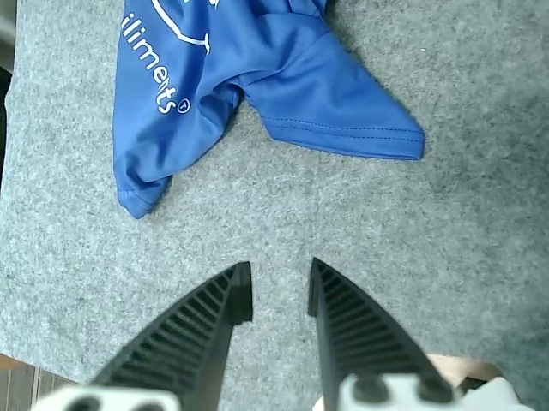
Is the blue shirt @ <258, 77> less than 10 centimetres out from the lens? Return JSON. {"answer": false}
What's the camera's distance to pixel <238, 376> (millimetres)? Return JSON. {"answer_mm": 294}
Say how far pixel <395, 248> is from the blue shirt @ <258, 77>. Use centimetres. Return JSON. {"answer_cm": 14.3}
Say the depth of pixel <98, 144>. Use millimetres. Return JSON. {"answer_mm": 368}
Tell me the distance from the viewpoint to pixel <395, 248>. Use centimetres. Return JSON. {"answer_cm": 25.1}
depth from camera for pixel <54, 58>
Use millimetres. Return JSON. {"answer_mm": 401}
